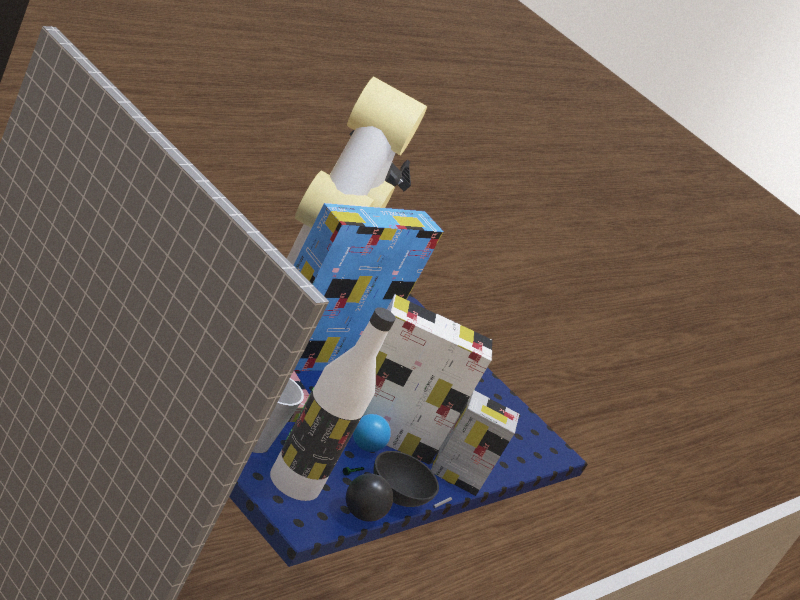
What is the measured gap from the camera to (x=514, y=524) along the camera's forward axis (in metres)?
3.418

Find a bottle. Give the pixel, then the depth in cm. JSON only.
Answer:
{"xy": [331, 414], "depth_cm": 192.5}

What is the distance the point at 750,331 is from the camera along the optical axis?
5.082m

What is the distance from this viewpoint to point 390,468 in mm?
2132

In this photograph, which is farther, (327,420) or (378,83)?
(378,83)

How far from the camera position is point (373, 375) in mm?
1924

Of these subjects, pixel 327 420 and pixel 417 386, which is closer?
pixel 327 420

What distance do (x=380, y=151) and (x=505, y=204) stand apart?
2.768m

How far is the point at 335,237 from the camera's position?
2.111m

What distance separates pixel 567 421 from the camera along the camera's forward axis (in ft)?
12.957

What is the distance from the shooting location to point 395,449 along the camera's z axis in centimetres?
220.6

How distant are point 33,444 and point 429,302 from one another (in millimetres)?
2373

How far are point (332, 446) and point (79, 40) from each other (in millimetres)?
2969

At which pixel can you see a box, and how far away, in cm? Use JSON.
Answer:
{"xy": [360, 270], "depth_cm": 219.0}

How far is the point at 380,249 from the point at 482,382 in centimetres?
42.3

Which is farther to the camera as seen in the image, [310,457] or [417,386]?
[417,386]

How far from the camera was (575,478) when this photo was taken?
12.199 ft

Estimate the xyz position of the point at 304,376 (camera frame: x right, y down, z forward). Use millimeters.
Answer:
(-150, 120, 2262)

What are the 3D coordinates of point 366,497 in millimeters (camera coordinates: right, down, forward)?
(-46, 272, 1982)
